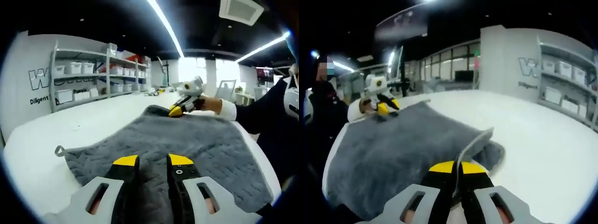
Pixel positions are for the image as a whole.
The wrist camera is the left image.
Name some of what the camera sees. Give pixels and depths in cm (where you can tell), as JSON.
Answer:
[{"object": "large white smooth-topped table", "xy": [56, 140]}, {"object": "white tabletop", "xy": [70, 135], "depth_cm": 23.2}]

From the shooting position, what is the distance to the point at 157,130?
251 mm

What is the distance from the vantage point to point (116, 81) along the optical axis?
138.15 inches

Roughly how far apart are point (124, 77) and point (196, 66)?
13.565 ft

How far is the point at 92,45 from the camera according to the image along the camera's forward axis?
216.3cm

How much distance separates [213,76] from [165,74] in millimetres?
4141

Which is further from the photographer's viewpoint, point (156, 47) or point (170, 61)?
point (170, 61)

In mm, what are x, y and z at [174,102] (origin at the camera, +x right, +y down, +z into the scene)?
(176, -70, 741)

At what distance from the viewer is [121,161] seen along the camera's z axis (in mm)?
96

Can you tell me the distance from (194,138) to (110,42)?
3.919 metres

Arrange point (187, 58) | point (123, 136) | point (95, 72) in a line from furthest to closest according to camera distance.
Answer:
1. point (187, 58)
2. point (95, 72)
3. point (123, 136)

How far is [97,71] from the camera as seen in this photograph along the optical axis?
7.312ft

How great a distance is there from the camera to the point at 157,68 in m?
5.791

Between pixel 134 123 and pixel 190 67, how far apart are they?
6.079m

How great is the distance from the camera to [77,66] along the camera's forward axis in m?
1.438

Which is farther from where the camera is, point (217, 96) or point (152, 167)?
point (217, 96)

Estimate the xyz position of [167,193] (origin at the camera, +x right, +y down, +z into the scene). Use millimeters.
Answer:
(19, 99, 88)

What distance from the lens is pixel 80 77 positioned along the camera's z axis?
1.999 m
